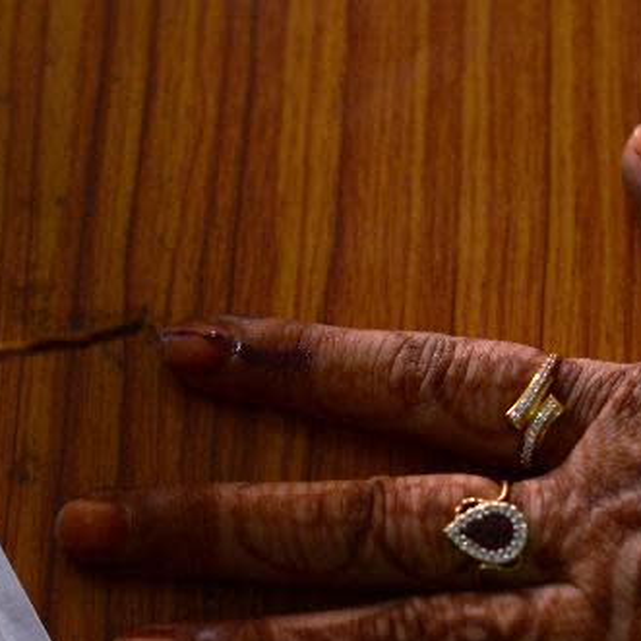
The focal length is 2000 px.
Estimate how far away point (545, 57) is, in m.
0.358
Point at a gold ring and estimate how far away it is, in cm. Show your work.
Location: (535, 409)
Edges: (521, 463), (550, 355)
Span in the image = √((550 - 521)² + (463 - 355)²) = 112 px
True span ≈ 1.9 cm
Distance from the camera = focal length × true span / span in the image = 2000 × 1.9 / 112 = 33.9 cm
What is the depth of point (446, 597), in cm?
32.7
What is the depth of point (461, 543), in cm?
32.7
